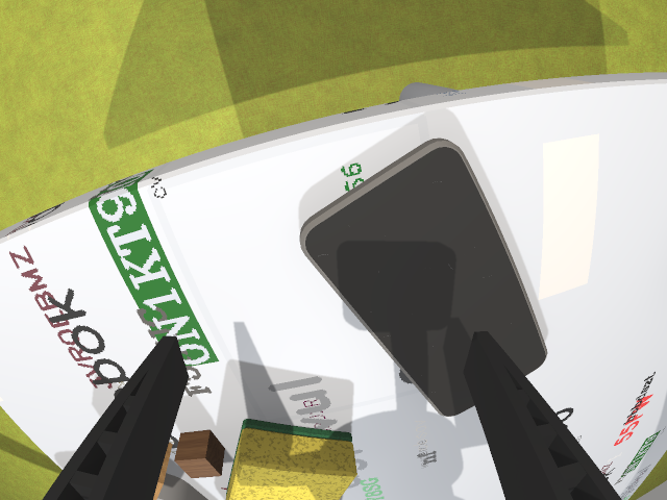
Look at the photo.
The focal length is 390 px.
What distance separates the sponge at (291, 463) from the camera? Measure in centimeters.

18.4

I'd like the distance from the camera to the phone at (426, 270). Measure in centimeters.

15.7

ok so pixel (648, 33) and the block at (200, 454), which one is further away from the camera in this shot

pixel (648, 33)

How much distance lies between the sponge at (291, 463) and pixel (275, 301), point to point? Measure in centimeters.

9.3

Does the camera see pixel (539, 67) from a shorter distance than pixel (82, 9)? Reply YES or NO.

NO.

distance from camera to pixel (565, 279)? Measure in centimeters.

17.7

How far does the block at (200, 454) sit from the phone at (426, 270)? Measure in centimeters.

16.2

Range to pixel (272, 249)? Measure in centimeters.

15.6

